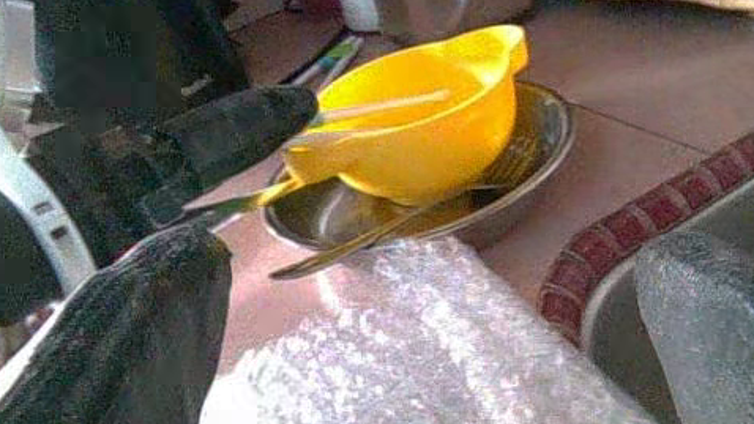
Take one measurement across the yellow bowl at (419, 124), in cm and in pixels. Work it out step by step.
Actual size ~ 11.2 cm
Edges: (286, 161), (515, 99)
Apparent size = sqrt((515 - 286)**2 + (161 - 99)**2) = 237 px
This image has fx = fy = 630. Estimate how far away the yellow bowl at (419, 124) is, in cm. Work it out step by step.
Distance = focal length * actual size / apparent size = 630 * 11.2 / 237 = 29.8 cm
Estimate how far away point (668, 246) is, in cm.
9.2
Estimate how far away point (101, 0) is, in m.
0.431
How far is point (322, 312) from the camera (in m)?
0.290
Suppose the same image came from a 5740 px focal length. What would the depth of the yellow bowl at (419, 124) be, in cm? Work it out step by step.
Distance = focal length * actual size / apparent size = 5740 * 11.2 / 237 = 271.3 cm
